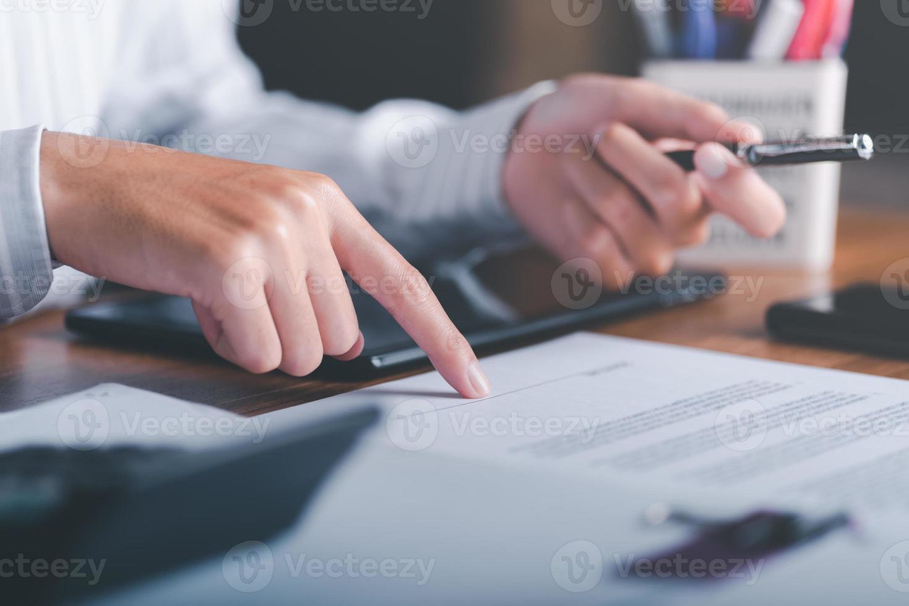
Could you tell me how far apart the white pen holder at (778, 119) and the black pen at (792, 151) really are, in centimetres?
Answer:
Around 15 cm, point to point.
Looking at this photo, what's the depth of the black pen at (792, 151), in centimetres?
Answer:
The depth is 53 cm.
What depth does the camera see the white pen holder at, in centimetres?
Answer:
Roughly 68 cm from the viewpoint.
